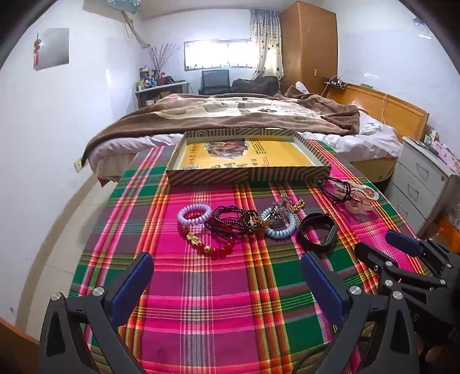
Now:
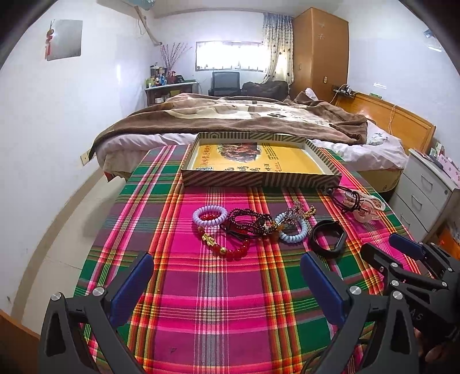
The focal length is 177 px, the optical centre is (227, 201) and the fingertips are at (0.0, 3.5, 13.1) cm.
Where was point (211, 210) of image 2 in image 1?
[196, 209]
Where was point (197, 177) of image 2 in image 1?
[183, 177]
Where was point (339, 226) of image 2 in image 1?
[330, 219]
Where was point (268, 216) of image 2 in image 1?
[253, 211]
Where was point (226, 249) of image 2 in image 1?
[210, 248]
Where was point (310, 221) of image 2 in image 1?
[299, 215]
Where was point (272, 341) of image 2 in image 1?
[258, 341]
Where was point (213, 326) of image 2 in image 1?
[198, 326]
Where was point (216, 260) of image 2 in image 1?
[200, 259]
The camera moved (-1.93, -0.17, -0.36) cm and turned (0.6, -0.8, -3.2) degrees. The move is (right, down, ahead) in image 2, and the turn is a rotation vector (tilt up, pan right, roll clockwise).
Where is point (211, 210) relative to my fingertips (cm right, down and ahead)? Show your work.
Same point in image 1: (196, 209)
Lens distortion: small
With the camera's turn undone = (196, 209) rotated by (-0.6, 0.8, 3.2) degrees = (198, 209)
Disparity in x = 198 − 211 = -13 px
Pixels from centre = 198 − 227 = -29 px
Depth = (focal length × move right − pixels from centre × move ahead) / disparity = (177 × (-1.93) − (-29) × (-0.36)) / (-13) = (-341.61 − 10.44) / (-13) = -352.05 / (-13) = 27.1 cm
Right of the camera = (x − centre x) × depth / focal length = (211 − 227) × 27.1 / 177 = -2.4 cm
Down from the camera = (y − centre y) × depth / focal length = (210 − 201) × 27.1 / 177 = 1.4 cm
Offset = (right, down, depth) − fingertips = (-2.4, 1.4, 27.1) − (0.0, 3.5, 13.1) = (-2.4, -2.1, 14.0) cm
Between the fingers? no
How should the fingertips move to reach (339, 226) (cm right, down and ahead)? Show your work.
Same point in image 1: (330, 219)
Lens distortion: too large to triangulate
Estimated depth ≈ 23.1 cm
Right of the camera ≈ 17.2 cm
Down from the camera ≈ 3.9 cm
Offset = (right, down, depth) − fingertips = (17.2, 3.9, 23.1) − (0.0, 3.5, 13.1) = (17.2, 0.4, 10.0) cm
Between the fingers? no
